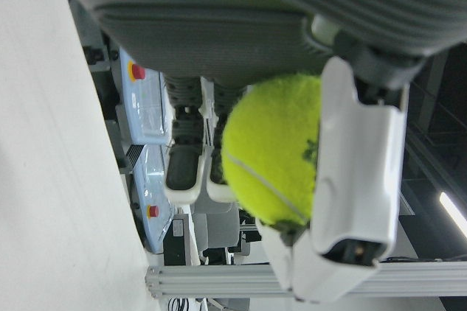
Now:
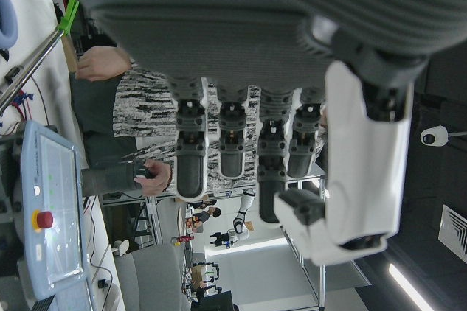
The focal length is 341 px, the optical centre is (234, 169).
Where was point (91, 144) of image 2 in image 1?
hidden
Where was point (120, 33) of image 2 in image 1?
on the gripper
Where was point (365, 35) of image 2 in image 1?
on the gripper
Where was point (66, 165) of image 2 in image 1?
hidden
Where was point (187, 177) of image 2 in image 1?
moved
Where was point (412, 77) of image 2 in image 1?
on the gripper
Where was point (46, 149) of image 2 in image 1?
hidden
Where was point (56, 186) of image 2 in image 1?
hidden
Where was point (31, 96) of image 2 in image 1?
out of view
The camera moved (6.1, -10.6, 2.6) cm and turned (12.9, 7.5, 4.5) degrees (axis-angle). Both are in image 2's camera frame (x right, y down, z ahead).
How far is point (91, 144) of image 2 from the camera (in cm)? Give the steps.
Same point in image 1: hidden, so can't triangulate
Depth by eye ≈ 108.9 cm
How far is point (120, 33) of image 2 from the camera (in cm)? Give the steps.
Same point in image 1: it moves with the camera, so can't triangulate
Depth by eye ≈ 8.4 cm
